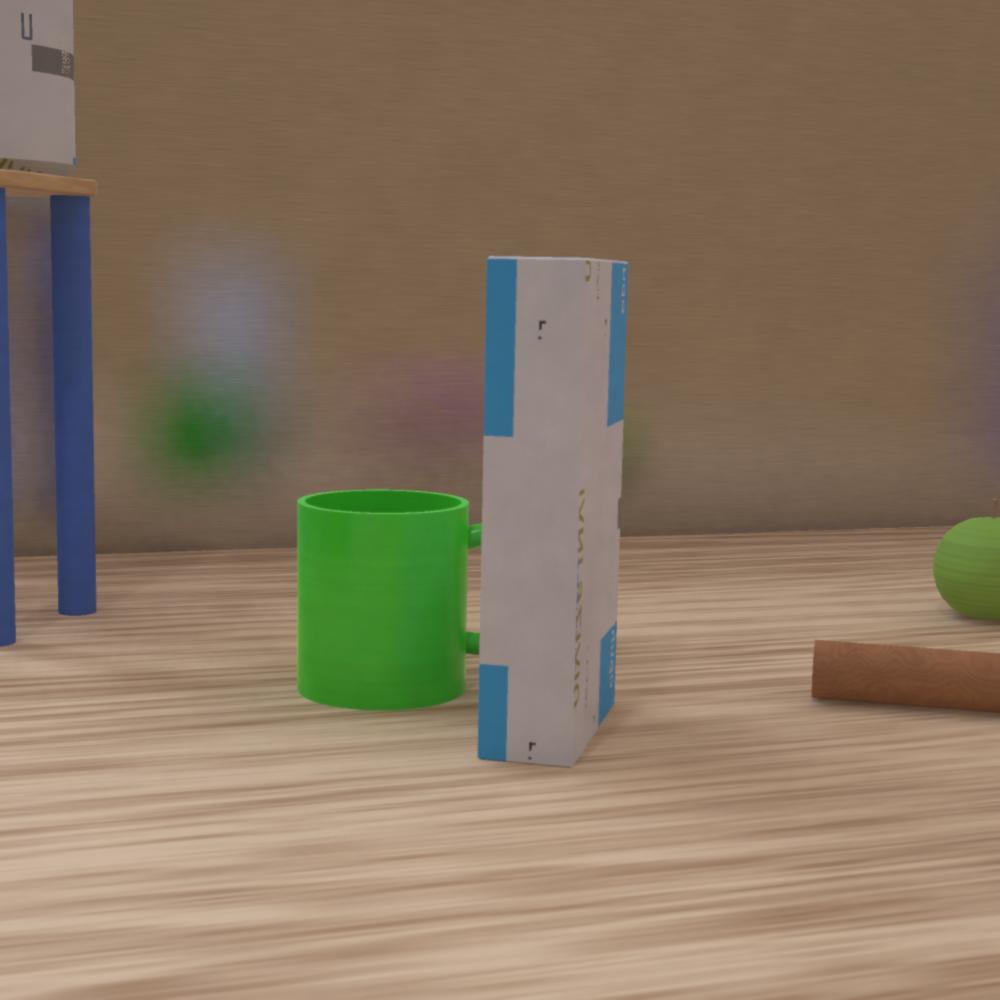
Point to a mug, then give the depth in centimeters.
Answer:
(383, 598), 63.9 centimeters

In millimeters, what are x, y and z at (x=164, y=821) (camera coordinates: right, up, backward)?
(-109, -105, -511)

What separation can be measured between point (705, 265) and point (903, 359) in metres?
0.17

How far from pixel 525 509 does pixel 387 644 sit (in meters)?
0.11

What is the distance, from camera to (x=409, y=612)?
643 mm

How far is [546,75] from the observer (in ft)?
3.38

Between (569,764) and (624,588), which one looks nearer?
(569,764)

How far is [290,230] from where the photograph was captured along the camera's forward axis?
39.16 inches

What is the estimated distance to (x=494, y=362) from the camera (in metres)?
0.56

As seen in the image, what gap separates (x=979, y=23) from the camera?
112.2 cm

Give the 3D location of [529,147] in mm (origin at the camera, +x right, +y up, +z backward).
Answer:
(19, 233, -1034)

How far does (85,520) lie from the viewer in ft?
2.64

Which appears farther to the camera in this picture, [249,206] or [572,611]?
[249,206]

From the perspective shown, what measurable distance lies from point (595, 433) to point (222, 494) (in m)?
0.47

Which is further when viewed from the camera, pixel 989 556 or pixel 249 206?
pixel 249 206

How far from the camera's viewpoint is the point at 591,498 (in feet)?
1.91

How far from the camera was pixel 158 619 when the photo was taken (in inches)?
31.73

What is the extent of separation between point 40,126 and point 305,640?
0.925 ft
